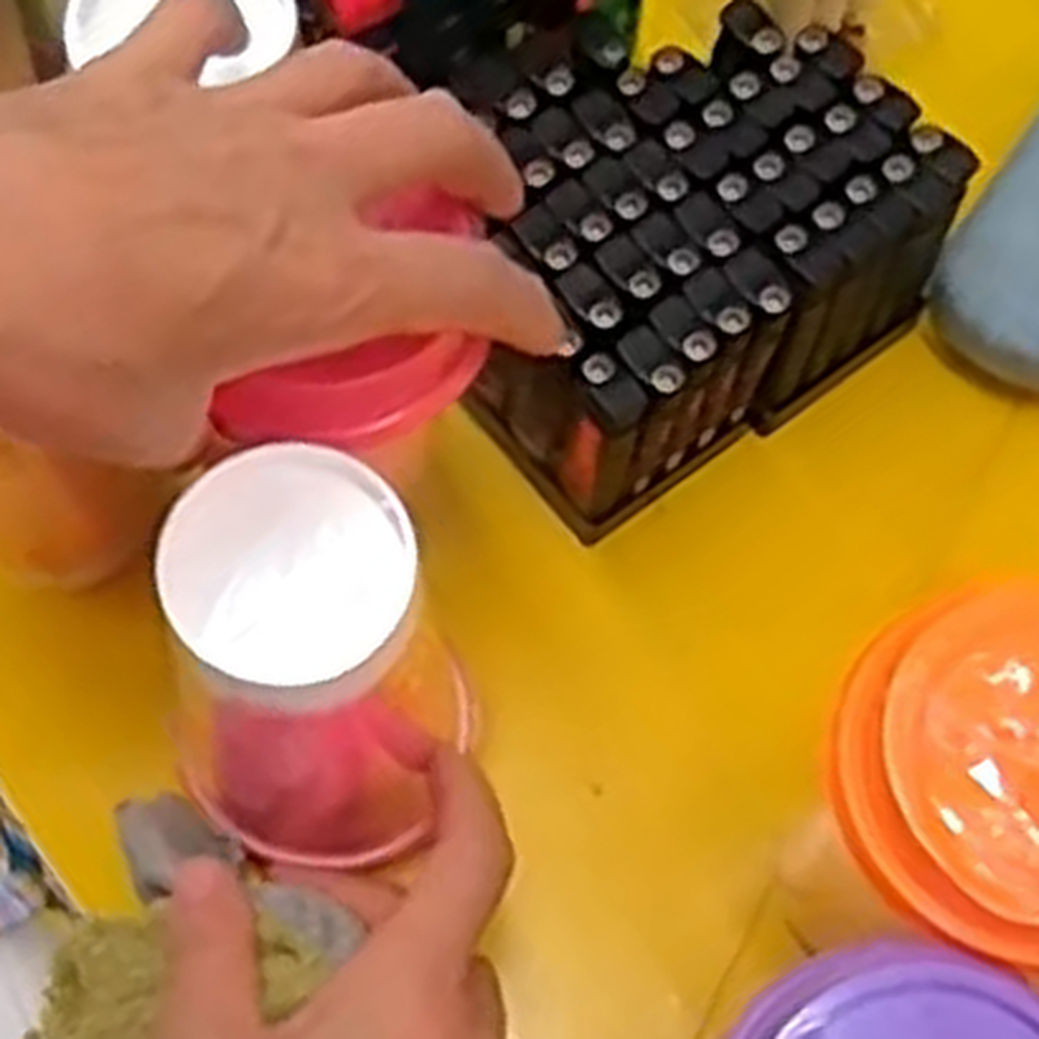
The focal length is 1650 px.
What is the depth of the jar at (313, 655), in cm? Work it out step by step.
Edge pixels: (313, 444), (313, 866)
Physical size ≈ 10.4 cm
Apparent size = 866 - 444 = 422 px
Depth = focal length × physical size / apparent size = 1650 × 10.4 / 422 = 40.7 cm
